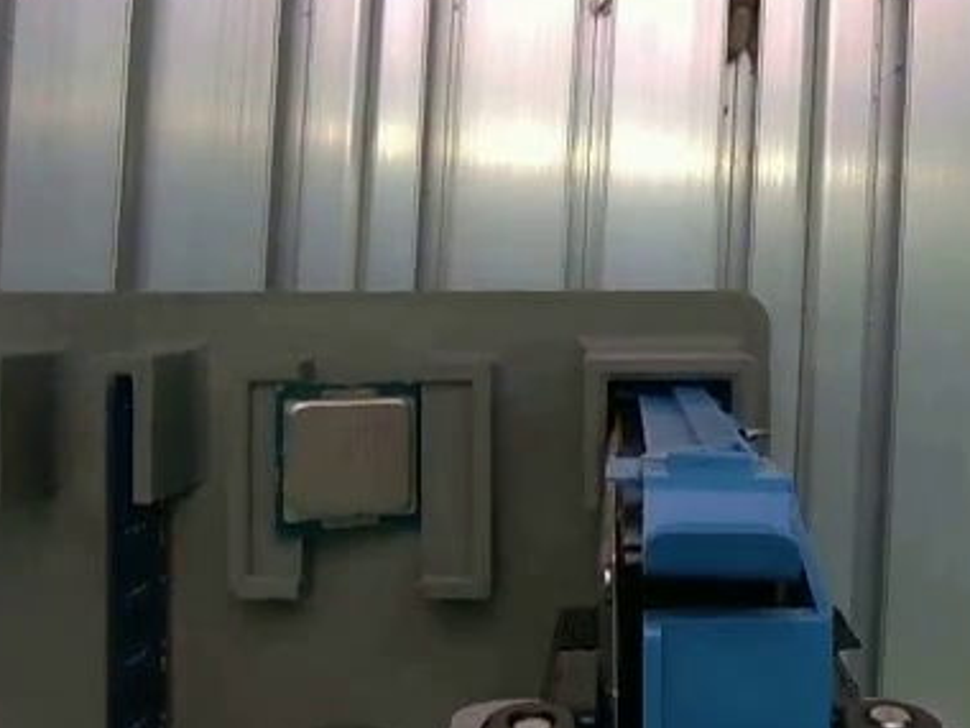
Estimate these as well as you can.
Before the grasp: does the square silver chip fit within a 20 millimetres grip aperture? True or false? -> false
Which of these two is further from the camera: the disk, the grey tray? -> the grey tray
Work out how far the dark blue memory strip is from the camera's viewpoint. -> 247 millimetres
